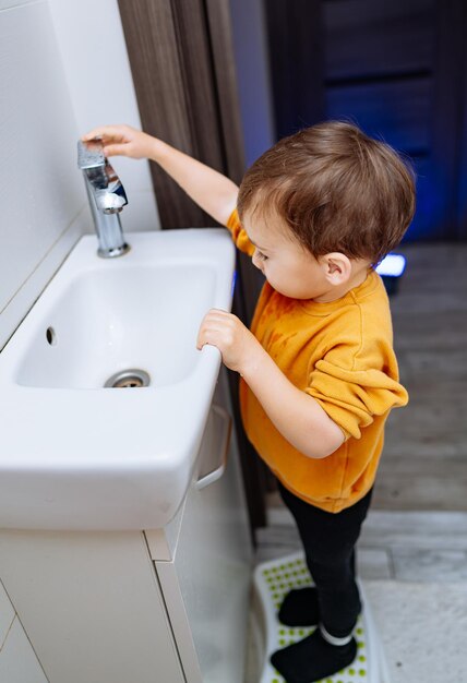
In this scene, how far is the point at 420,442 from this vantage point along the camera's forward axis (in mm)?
1797

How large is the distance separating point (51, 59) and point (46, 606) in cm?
79

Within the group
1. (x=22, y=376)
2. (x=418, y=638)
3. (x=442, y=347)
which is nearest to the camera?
(x=22, y=376)

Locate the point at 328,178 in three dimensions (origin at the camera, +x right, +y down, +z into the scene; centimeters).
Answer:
(11, -18, 70)

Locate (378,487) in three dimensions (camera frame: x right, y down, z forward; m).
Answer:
(0.38, 0.39, 1.68)

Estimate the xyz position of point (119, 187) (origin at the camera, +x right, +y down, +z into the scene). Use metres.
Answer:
(-0.15, -0.21, 0.86)

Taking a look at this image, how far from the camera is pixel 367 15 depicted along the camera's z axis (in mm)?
2404

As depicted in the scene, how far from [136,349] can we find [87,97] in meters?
0.42

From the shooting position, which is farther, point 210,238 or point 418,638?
point 418,638

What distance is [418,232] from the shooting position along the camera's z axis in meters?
2.84

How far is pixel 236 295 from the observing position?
121cm

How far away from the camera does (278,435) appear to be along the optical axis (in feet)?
3.11

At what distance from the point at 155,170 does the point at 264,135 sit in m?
1.28

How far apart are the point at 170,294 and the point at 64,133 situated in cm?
31

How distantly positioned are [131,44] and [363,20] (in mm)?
1774

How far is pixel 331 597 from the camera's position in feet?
3.72

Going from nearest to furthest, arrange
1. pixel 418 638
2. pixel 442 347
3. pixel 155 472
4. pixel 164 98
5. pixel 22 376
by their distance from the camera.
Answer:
pixel 155 472 < pixel 22 376 < pixel 164 98 < pixel 418 638 < pixel 442 347

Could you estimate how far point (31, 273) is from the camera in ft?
2.94

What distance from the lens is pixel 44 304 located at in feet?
2.95

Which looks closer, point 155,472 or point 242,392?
point 155,472

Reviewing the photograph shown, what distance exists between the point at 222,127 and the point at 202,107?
0.05 meters

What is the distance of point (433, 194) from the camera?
272 cm

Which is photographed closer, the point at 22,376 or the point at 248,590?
the point at 22,376
